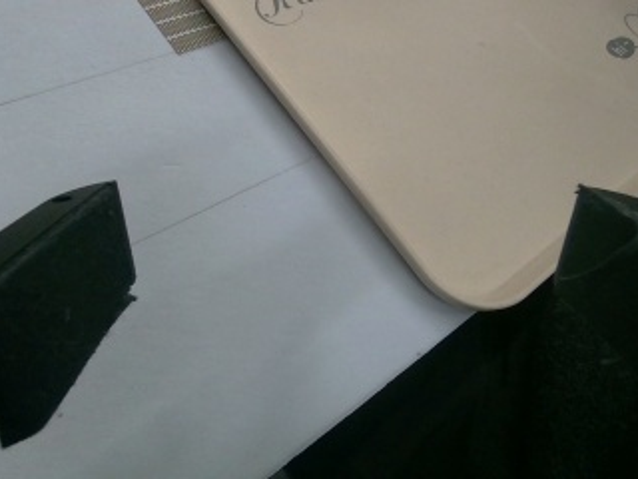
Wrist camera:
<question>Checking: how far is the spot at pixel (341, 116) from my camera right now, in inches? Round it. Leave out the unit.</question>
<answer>9</answer>
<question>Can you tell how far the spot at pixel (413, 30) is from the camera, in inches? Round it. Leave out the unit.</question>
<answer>11</answer>
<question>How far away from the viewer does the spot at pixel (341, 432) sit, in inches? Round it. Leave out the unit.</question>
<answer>7</answer>
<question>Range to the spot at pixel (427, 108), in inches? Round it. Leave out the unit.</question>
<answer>10</answer>
